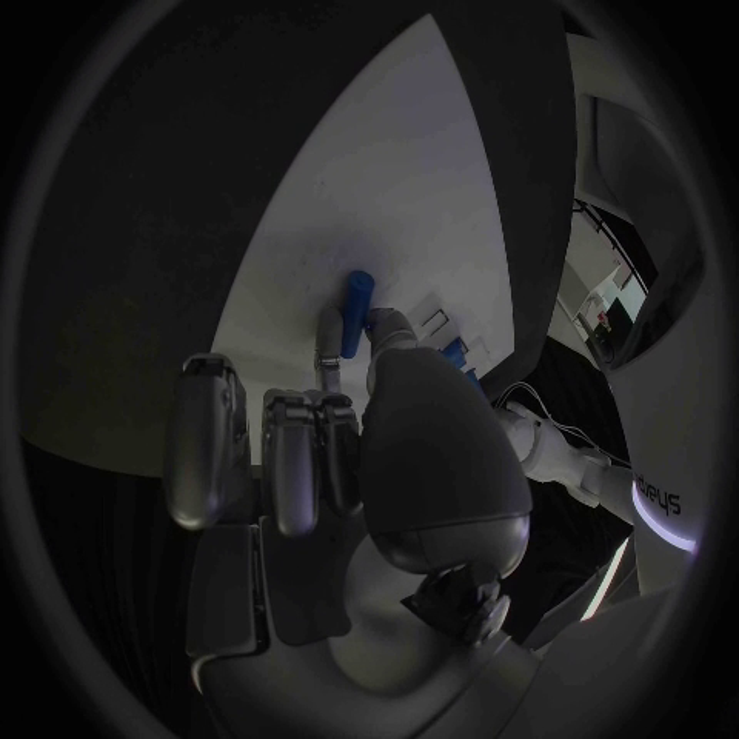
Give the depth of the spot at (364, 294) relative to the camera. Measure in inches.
~4.3 in
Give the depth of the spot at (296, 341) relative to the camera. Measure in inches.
~5.1 in
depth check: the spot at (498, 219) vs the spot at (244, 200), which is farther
The spot at (498, 219)
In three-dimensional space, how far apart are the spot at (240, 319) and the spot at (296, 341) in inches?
~1.5 in
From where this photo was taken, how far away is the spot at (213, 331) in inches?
~4.0 in
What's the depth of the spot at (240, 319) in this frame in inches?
~4.1 in
